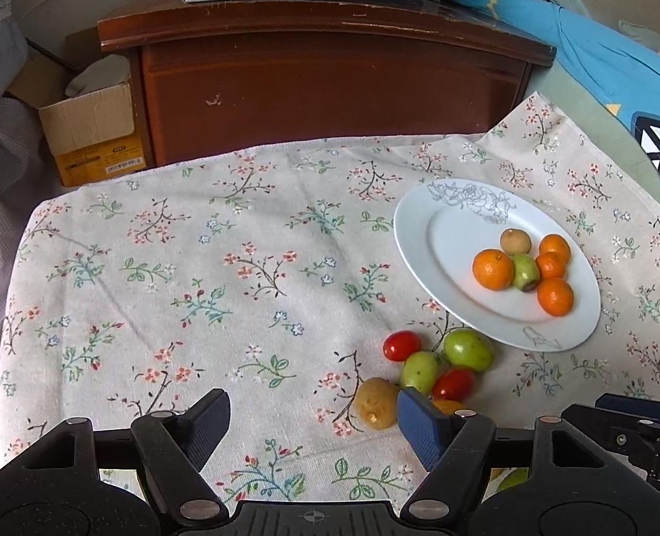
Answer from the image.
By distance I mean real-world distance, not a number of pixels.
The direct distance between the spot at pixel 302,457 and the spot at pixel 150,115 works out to 0.32 metres.
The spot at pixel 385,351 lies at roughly 0.24 metres from the camera.
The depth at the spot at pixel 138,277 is 0.27 metres.
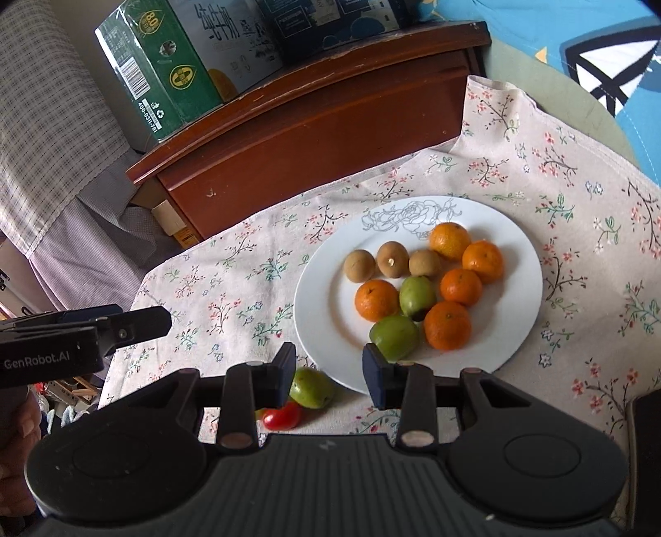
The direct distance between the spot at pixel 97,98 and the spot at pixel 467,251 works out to 0.81 metres.
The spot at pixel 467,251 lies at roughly 0.21 metres from the camera.
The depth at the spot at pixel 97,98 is 0.48 metres.
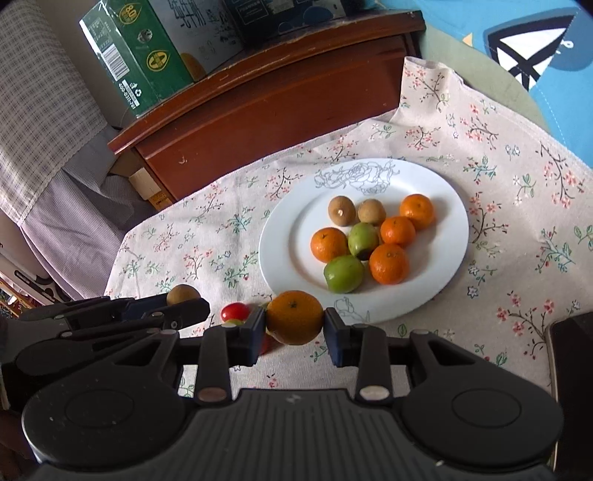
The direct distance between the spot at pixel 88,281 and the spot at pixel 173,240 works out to 0.40 metres.
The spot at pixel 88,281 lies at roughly 0.57 metres from the camera.
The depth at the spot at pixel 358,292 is 0.21 metres.
